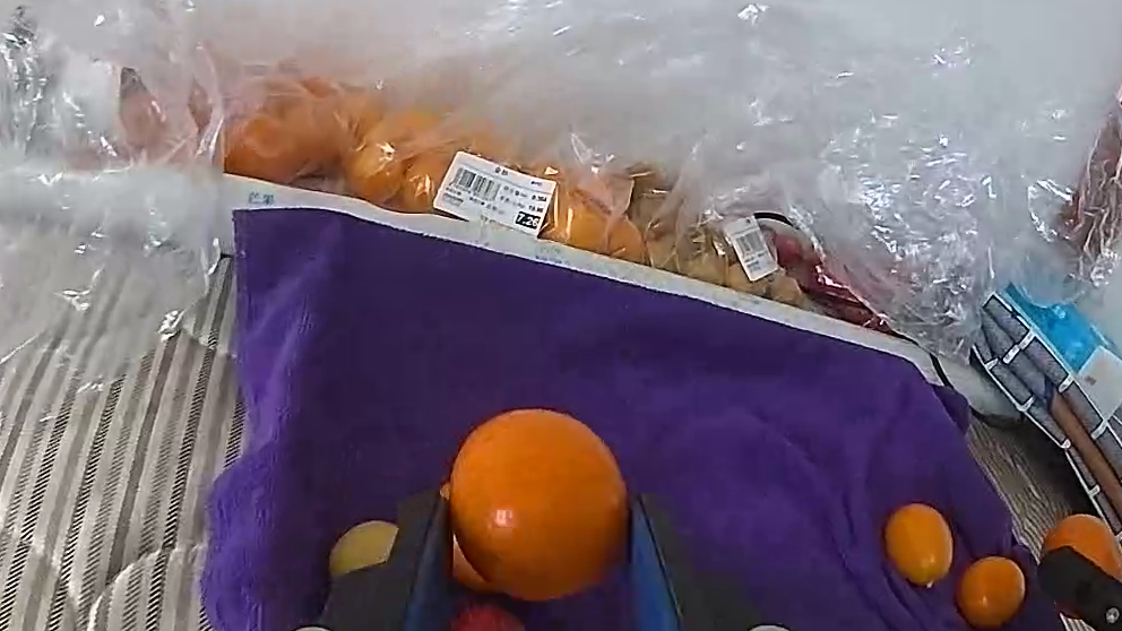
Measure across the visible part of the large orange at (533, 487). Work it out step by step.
True span: about 3.3 cm
Edge pixels: (514, 411), (561, 596)
Span in pixels = sqrt((561 - 514)^2 + (596 - 411)^2) = 191 px
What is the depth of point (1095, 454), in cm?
35.9
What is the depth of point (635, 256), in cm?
36.7
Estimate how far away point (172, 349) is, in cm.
23.6
